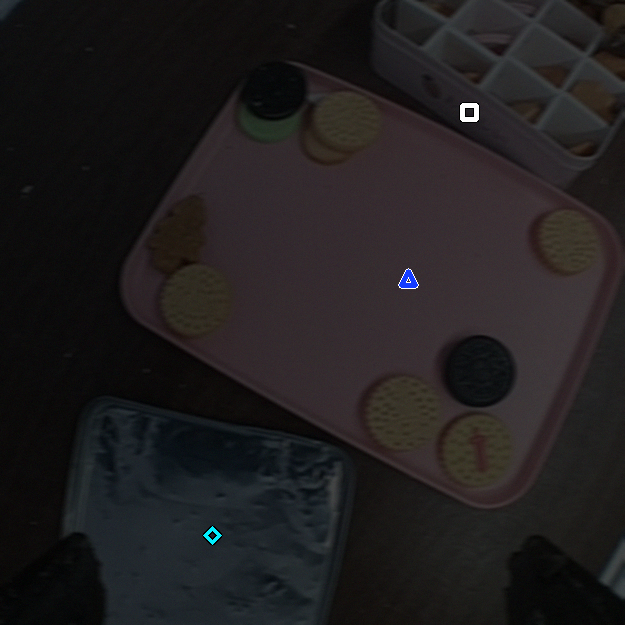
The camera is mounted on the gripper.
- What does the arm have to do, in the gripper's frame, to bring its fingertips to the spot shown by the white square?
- Right 11.2 cm, up 7.8 cm, forward 28.8 cm
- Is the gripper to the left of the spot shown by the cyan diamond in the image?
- Nope
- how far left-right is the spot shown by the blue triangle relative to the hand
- Right 6.7 cm
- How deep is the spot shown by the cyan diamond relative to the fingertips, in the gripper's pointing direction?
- 15.7 cm
